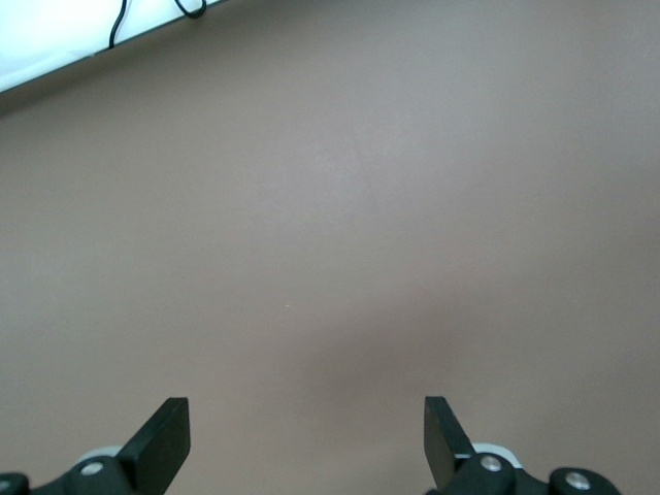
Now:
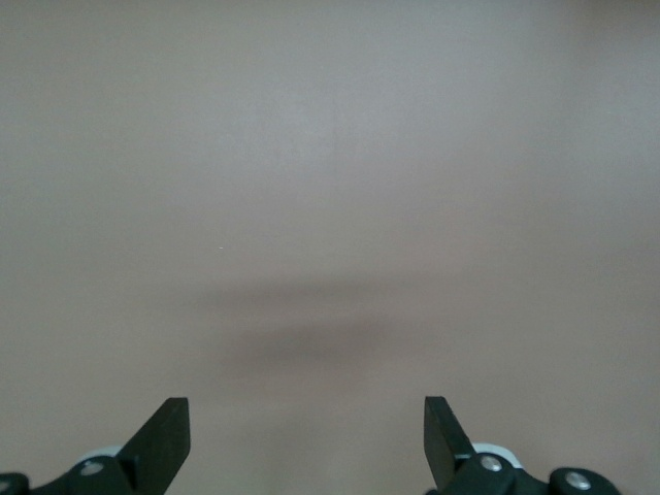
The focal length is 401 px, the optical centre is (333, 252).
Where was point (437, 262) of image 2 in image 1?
[504, 263]
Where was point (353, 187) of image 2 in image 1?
[395, 214]
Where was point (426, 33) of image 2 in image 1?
[422, 48]
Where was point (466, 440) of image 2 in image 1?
on the gripper
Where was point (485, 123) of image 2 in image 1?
[510, 111]
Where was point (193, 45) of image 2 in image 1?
[216, 134]
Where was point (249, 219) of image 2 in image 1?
[305, 273]
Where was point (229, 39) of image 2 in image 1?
[245, 118]
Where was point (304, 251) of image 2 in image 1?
[366, 289]
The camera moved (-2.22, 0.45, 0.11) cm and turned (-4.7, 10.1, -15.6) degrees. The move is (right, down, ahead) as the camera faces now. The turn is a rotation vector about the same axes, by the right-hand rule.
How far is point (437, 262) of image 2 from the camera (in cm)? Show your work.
In image 1: (504, 263)
Lens distortion: small
Corrected for the turn = (504, 263) rotated by (4.7, -10.1, 15.6) degrees = (422, 264)
Shift in x = 422 - 437 = -15 px
Pixels from centre = 422 - 333 = 89 px
Depth = (focal length · move right - pixels from centre · move ahead) / shift = (401 · (-2.22) - 89 · 0.11) / (-15) = (-890.22 - 9.79) / (-15) = -900.01 / (-15) = 60.0 cm
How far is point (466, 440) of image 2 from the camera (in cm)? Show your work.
In image 1: it moves with the camera, so can't triangulate
Estimated depth ≈ 11.7 cm
